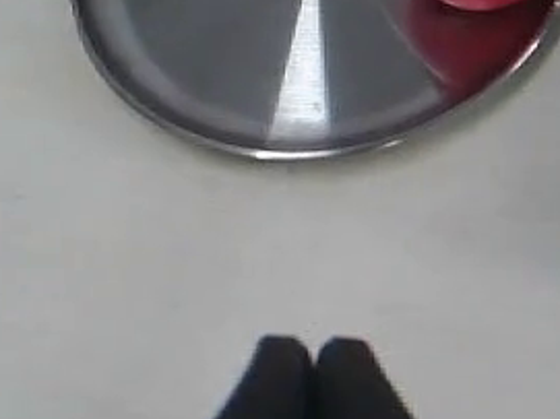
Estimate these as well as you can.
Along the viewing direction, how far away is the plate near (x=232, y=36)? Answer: Somewhere near 51.3 cm.
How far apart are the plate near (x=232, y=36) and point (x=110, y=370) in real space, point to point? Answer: Roughly 17.6 cm.
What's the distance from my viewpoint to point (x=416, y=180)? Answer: 47.0 cm or so.
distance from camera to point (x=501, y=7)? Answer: Its depth is about 48.2 cm.
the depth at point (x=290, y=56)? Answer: That's 50.2 cm.
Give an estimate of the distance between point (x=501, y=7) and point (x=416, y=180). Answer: Just about 9.4 cm.
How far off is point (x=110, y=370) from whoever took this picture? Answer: 45.9 cm, roughly.
